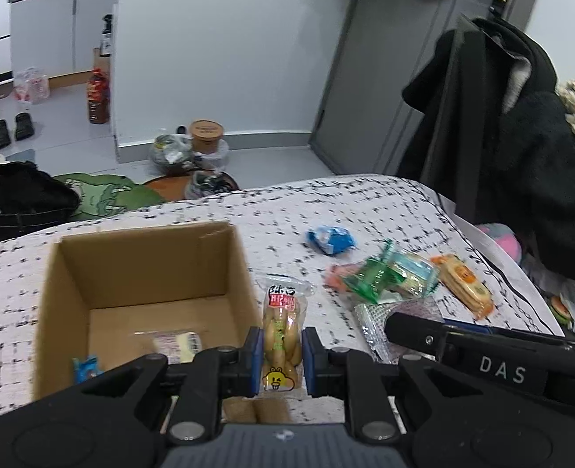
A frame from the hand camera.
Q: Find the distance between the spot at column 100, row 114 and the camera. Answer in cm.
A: around 140 cm
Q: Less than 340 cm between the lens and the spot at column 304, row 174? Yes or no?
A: yes
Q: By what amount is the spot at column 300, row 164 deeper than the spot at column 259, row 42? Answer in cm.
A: around 34 cm
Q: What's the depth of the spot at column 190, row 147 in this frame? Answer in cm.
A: around 122 cm
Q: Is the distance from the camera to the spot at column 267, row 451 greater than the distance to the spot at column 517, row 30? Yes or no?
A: no
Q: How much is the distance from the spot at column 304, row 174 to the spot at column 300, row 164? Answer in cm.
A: around 8 cm
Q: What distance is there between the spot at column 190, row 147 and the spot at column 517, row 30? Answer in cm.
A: around 116 cm
